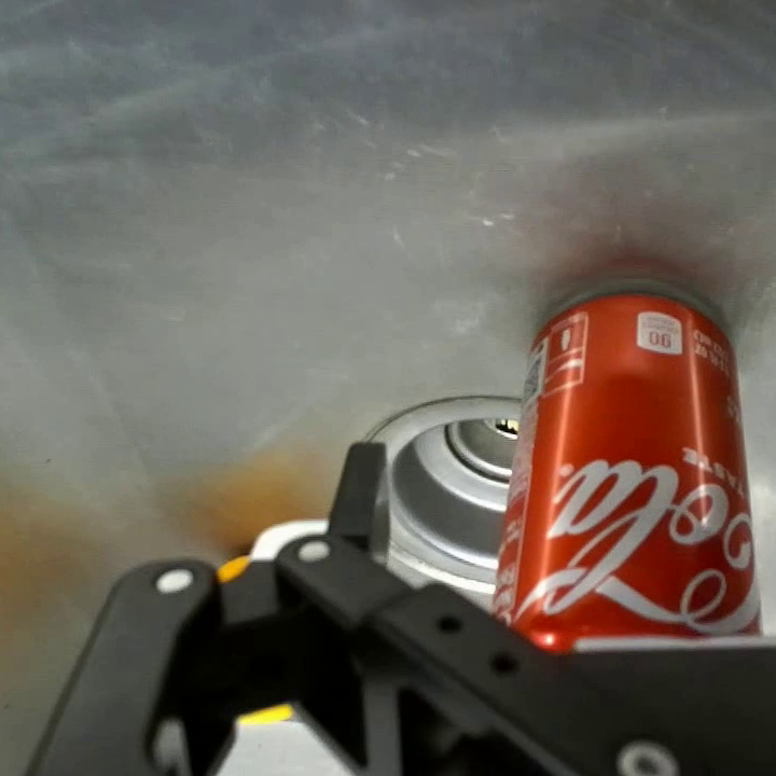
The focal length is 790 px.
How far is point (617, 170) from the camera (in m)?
0.183
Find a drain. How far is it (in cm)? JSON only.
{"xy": [455, 492], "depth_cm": 33.0}
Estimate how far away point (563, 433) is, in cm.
18.1
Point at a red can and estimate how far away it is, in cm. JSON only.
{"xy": [634, 475], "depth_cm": 16.6}
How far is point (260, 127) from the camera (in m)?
0.187
